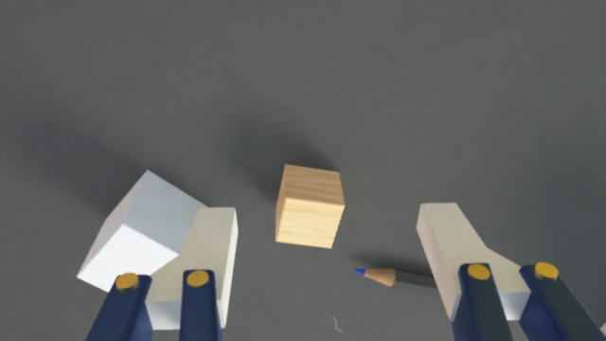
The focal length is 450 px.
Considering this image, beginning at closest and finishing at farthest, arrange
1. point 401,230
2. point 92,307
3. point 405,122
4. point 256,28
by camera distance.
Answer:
point 256,28 → point 405,122 → point 401,230 → point 92,307

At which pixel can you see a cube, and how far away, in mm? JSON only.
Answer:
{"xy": [140, 232], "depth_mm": 154}

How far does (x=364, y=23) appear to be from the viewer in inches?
5.88

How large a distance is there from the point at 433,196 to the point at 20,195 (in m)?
0.173

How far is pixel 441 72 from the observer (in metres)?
0.160

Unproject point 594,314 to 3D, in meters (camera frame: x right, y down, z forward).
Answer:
(0.157, 0.078, 0.240)

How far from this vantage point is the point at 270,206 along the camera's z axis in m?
0.191

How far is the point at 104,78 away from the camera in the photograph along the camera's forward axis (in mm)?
157

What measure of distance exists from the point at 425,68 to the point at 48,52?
13.0 cm

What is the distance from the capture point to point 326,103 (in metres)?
0.165

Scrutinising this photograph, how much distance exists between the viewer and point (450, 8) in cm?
14.8

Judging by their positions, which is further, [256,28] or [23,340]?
[23,340]

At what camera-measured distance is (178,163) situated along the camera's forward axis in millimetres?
178

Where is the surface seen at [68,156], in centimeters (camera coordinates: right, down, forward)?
(-9.2, -0.5, 17.4)

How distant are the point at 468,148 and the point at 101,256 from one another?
0.474 feet

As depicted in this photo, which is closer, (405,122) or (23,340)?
(405,122)

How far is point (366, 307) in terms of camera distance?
231 millimetres

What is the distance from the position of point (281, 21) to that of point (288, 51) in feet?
0.034
